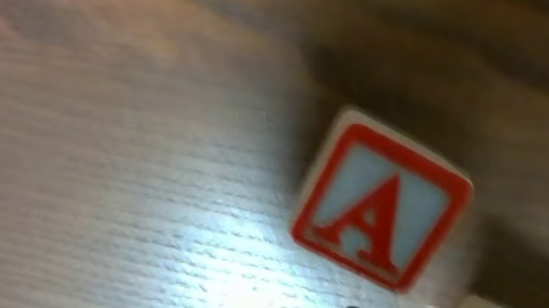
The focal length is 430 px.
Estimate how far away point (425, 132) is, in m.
0.113
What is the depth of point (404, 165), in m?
0.086
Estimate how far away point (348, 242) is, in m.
0.090
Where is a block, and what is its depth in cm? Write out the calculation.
Position in the image: (386, 193)
Edges: (310, 168), (444, 238)
Size in the image = √((444 − 310)² + (238 − 168)²) = 151 px
Actual size ≈ 3.1 cm
Depth = focal length × actual size ÷ size in the image = 430 × 3.1 ÷ 151 = 8.8 cm
